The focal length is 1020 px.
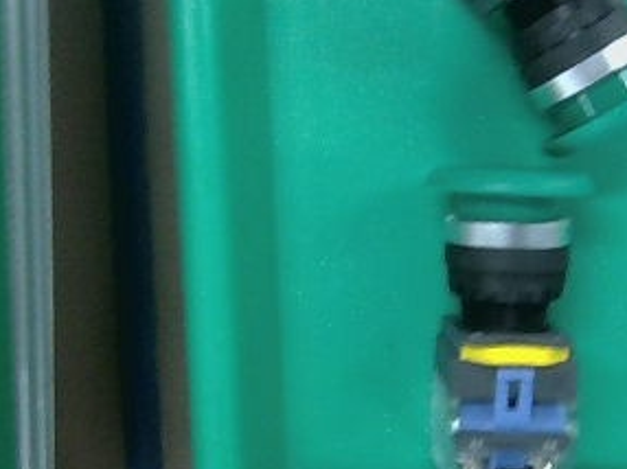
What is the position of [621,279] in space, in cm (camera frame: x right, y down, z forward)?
(8.0, 1.2, 26.3)

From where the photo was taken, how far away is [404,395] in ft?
0.876

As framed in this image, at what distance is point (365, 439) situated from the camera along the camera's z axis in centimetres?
26.8

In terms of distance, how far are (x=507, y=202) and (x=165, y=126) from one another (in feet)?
0.294

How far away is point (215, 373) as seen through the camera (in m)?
0.240

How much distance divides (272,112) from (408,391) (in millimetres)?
81

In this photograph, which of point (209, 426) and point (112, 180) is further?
point (112, 180)

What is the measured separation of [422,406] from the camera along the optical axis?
267mm

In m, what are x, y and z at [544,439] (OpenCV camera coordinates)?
(0.053, 0.047, 0.231)

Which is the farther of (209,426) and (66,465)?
(66,465)

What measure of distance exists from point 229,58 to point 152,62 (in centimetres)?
3.0

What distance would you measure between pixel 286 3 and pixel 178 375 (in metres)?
0.100

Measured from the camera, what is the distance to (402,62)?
259mm

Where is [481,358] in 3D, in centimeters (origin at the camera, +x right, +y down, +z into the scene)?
(3.8, 2.8, 22.9)

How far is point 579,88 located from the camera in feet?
0.764

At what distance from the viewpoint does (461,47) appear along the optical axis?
0.258 meters

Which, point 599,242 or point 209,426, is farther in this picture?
point 599,242

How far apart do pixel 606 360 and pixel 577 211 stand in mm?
40

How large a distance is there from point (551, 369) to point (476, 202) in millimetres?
42

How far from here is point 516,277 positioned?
0.232m

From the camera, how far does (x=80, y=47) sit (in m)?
0.261
